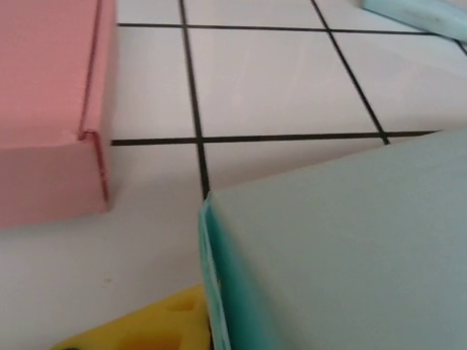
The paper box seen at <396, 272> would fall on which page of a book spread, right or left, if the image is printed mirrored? left
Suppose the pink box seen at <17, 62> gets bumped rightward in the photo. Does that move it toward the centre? yes
